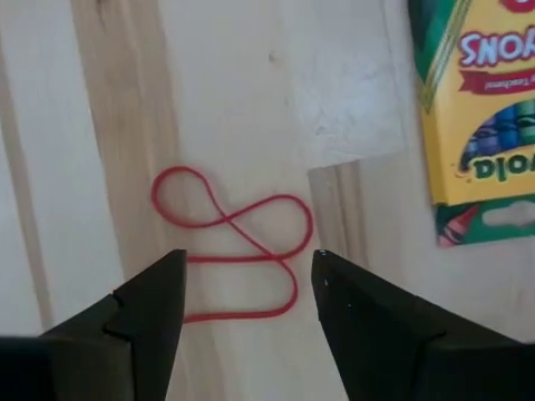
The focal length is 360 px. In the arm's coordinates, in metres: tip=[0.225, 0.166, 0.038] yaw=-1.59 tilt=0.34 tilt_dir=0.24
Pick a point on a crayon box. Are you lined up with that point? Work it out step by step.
Crayon box: at (498, 106)
Spot straight below the gripper: (250, 240)
Offset right in the picture ≈ 0.095 m
Offset up in the picture ≈ 0.055 m
Picture right, in the arm's axes = (cos(yaw), sin(yaw)) = (cos(-1.59), sin(-1.59)) = (-0.019, -1.000)
Picture up, in the arm's axes = (-sin(yaw), cos(yaw)) = (1.000, -0.019)
Move = offset right · picture right + offset up · picture up = 0.095 · (-0.019, -1.000) + 0.055 · (1.000, -0.019) = (0.053, -0.096) m
New position = tip + move = (0.225, 0.166) + (0.053, -0.096) = (0.278, 0.070) m
Distance to move = √(0.053² + (-0.096)²) = 0.110 m
Lined up (within 0.02 m)? 0.110 ≥ 0.02, so no
